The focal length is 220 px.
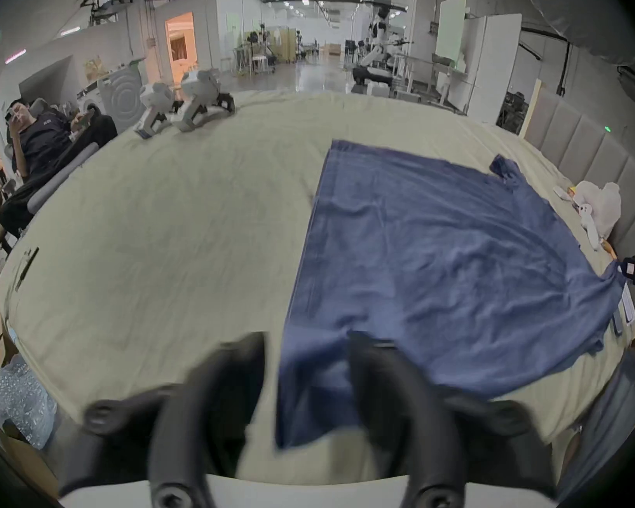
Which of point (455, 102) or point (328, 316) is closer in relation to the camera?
point (328, 316)

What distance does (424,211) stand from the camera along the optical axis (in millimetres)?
306

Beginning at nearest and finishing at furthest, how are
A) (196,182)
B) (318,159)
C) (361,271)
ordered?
(361,271) → (196,182) → (318,159)

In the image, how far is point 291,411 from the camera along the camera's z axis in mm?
156

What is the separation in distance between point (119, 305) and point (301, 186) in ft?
0.996

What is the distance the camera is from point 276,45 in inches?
173.23

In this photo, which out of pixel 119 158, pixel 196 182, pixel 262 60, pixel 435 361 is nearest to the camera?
pixel 435 361

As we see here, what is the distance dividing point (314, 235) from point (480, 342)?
0.233 m

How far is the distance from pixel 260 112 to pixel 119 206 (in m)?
0.479

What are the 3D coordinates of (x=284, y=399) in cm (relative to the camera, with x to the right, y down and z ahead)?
(-2.6, 12.5, 16.1)

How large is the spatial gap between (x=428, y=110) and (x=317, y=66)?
5.728 meters

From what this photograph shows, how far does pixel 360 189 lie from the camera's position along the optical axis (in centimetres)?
32.6

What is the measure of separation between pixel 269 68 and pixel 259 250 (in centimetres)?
587.1

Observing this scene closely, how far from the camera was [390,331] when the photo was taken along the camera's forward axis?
20.1cm

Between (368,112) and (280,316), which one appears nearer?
(280,316)

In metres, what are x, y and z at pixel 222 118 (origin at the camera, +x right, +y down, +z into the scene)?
(-0.288, -0.407, 0.541)

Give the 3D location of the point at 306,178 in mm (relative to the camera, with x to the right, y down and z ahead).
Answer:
(-17, -120, 339)

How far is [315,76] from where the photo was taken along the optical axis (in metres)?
3.557

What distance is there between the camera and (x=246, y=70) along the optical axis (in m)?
3.854

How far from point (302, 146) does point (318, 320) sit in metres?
0.350

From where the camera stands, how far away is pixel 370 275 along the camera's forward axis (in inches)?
9.29

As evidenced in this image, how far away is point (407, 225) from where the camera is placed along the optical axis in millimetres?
285

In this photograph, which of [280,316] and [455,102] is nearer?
[280,316]
